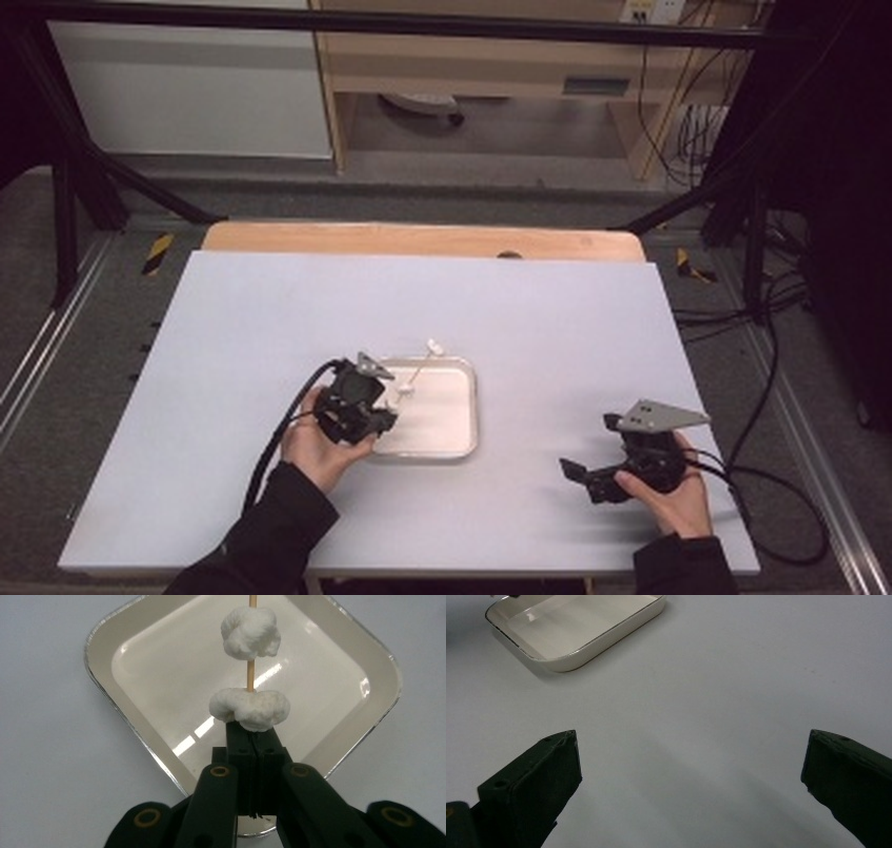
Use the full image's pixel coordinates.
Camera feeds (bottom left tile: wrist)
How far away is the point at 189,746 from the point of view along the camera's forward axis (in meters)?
0.133

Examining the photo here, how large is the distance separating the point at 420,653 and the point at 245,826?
0.600 ft

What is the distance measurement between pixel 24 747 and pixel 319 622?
0.664 feet

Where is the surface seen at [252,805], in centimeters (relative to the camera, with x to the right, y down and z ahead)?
(1.1, 3.0, 8.3)

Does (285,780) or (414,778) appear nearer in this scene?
(285,780)

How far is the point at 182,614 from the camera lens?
157 millimetres

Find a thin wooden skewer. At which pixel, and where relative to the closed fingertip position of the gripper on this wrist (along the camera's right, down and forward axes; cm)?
(250, 674), offset (0.3, -2.9, -0.8)

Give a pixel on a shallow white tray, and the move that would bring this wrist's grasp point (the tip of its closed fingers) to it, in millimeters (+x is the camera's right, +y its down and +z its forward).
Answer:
(133, 725), offset (-56, -6, 5)

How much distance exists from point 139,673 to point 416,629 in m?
0.209

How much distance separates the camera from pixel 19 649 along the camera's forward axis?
143 millimetres

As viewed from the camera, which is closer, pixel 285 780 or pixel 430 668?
pixel 285 780

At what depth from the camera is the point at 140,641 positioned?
149 millimetres

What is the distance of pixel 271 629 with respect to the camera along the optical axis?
0.306 ft

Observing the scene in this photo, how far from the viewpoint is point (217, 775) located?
71 millimetres

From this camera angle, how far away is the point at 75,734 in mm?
131

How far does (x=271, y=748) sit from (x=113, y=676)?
110mm

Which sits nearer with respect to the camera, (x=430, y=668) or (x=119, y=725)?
(x=119, y=725)

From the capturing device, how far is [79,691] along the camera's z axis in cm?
13.9

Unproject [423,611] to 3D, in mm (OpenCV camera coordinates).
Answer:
(160, -88, 181)
